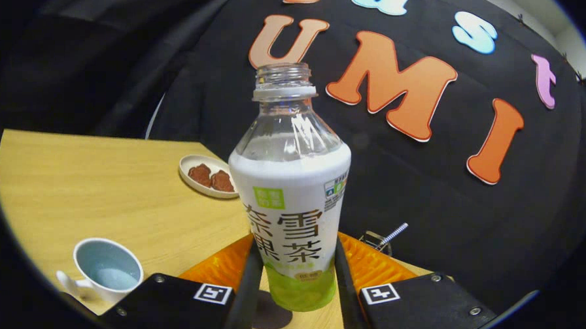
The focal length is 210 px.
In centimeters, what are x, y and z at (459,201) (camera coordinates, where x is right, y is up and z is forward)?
(46.1, -13.2, 46.0)

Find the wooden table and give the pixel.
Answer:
(91, 185)

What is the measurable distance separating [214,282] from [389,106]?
1.928 feet

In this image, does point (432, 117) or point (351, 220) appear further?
point (351, 220)

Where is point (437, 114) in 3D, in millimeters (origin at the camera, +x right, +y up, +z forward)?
(396, 149, 475)

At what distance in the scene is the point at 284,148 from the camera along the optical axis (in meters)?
0.084

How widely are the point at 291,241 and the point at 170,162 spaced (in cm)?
57.0

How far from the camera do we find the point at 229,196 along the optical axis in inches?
19.57

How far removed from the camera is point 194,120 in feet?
2.812

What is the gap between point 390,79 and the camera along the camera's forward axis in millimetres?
520

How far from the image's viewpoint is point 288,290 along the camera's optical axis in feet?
0.416

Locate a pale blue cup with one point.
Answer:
(107, 267)

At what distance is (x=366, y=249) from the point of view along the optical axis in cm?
12.1

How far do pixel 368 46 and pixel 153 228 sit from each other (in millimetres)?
771

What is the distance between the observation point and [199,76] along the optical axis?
852mm

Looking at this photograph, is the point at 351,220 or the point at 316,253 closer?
the point at 316,253

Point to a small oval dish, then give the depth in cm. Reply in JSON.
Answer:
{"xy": [206, 177], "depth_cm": 53.7}

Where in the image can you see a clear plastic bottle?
(292, 190)

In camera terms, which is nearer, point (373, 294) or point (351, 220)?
point (373, 294)

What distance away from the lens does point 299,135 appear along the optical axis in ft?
0.284

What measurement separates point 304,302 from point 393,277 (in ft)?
0.271
